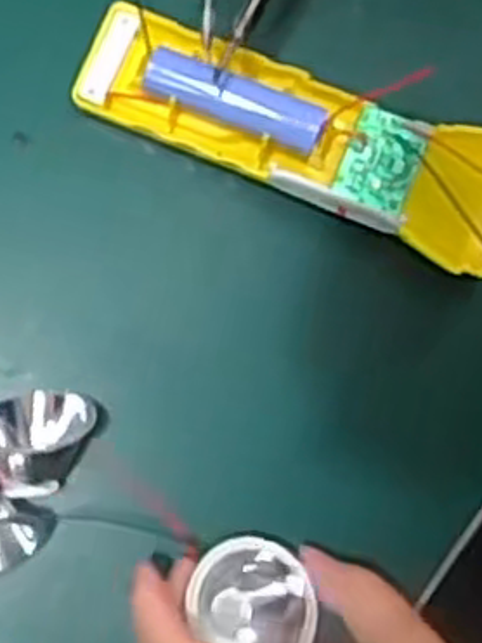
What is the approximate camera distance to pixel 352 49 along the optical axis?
1.413 feet

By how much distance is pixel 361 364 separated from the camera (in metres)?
0.42

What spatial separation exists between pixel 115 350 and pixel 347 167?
108 millimetres

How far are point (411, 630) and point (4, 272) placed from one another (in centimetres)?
18.8

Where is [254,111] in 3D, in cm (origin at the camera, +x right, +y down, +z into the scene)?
(0.5, -7.5, 39.3)

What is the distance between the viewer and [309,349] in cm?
41.7

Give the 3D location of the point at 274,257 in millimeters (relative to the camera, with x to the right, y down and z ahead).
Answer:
(12, -24, 415)

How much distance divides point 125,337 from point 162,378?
2.1 cm

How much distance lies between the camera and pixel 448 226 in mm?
395

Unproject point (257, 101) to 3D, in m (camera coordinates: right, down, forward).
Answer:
(0.006, -0.079, 0.393)

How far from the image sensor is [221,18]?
1.441 ft

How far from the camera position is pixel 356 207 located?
395mm

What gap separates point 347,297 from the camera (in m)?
0.42

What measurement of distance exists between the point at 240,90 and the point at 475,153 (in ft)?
0.28

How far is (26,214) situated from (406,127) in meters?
0.14

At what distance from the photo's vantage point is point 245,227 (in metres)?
0.41

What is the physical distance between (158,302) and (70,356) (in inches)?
1.52

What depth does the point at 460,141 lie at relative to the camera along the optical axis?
0.40 meters
